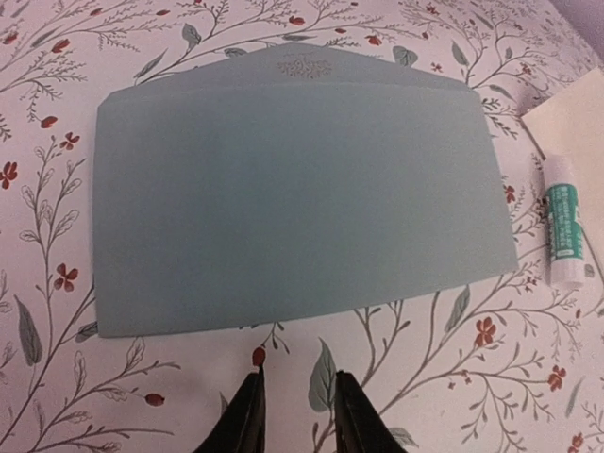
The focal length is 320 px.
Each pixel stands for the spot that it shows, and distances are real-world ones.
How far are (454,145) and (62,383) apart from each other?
9.18 inches

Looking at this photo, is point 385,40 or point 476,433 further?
point 385,40

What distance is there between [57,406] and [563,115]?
0.360m

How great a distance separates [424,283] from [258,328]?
8.1cm

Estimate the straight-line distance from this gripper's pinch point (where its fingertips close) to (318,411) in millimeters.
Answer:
40

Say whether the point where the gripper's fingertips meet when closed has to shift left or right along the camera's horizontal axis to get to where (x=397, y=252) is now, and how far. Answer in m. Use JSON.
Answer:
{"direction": "right", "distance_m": 0.047}

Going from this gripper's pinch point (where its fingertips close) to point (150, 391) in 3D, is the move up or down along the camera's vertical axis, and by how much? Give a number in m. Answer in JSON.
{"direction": "down", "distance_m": 0.019}

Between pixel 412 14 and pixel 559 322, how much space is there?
0.844 ft

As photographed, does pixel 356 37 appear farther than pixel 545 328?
Yes

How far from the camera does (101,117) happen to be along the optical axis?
0.436 ft

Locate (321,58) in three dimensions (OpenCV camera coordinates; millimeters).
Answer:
(13, -98, 176)

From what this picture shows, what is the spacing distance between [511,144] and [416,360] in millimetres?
162

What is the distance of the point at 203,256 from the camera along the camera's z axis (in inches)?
5.32

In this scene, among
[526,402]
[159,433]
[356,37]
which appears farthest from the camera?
[356,37]

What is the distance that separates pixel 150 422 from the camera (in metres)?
0.109

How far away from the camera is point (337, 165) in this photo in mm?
151

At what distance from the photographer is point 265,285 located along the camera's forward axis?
0.135 metres

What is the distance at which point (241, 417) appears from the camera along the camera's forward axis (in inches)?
2.63

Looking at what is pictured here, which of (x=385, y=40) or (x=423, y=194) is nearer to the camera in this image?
(x=423, y=194)

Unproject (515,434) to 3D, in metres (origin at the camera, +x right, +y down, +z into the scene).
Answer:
(0.122, 0.119, 0.125)

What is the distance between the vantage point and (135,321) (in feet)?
0.398

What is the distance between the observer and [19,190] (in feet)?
0.425

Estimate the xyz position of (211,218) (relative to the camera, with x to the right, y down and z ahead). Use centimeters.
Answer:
(-3.9, -0.2, 14.0)

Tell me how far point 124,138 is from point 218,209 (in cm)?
5.9

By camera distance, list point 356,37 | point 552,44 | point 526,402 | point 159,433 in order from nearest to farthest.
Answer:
point 159,433
point 526,402
point 356,37
point 552,44

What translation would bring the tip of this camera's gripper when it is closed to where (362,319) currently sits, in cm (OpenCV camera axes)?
(2.8, -0.9, 4.3)

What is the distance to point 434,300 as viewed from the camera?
0.144m
